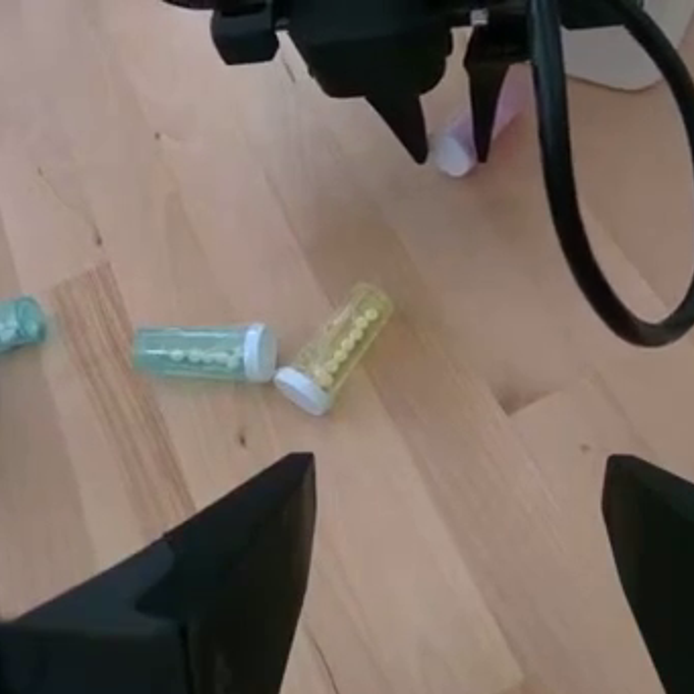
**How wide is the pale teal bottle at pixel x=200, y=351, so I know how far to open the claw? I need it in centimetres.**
2.4 cm

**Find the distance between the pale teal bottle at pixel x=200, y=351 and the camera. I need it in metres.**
0.299 m

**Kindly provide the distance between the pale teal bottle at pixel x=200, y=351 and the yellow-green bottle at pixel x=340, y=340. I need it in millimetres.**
64 mm

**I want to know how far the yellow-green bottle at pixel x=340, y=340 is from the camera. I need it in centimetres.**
30.4 cm

